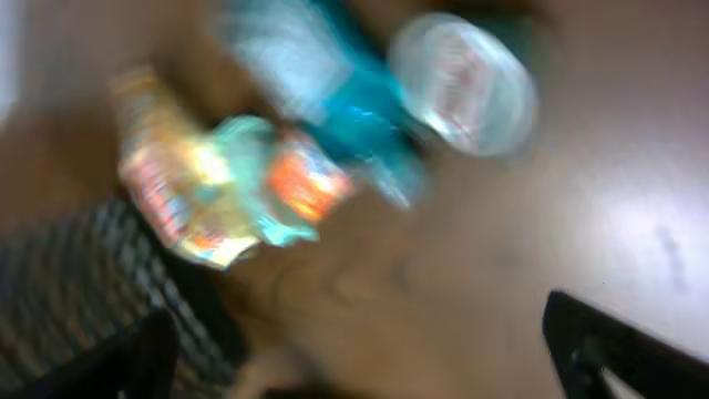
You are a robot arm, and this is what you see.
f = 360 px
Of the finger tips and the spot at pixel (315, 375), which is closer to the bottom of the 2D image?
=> The spot at pixel (315, 375)
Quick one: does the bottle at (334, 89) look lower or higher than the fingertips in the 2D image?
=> Higher
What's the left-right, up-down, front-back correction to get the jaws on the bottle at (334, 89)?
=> Left by 0.012 metres / up by 0.040 metres / forward by 0.158 metres
